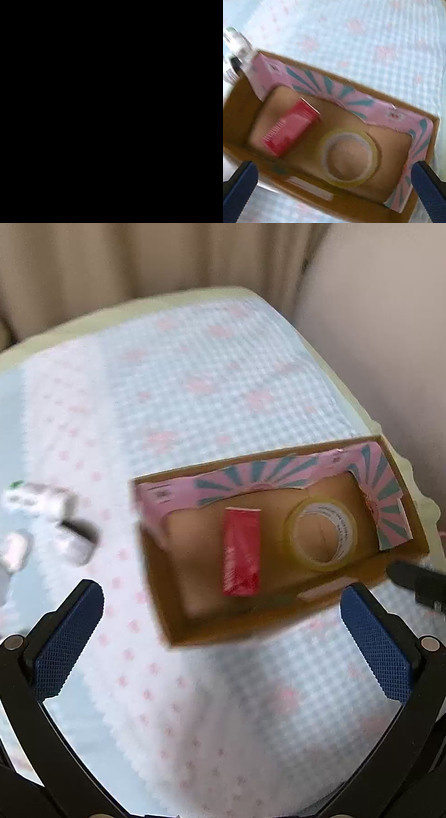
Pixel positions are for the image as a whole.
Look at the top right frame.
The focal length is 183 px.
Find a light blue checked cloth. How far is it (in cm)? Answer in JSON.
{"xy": [333, 7], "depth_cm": 42.3}
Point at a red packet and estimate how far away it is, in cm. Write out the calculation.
Pixel: (290, 132)
Endpoints: (268, 152), (311, 106)
Size in the image = √((311 − 268)² + (152 − 106)²) = 63 px
Actual size ≈ 10.3 cm
Depth = focal length × actual size / size in the image = 183 × 10.3 / 63 = 29.9 cm
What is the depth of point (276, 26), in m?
0.414
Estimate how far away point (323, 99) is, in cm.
32.4
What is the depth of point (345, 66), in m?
0.361
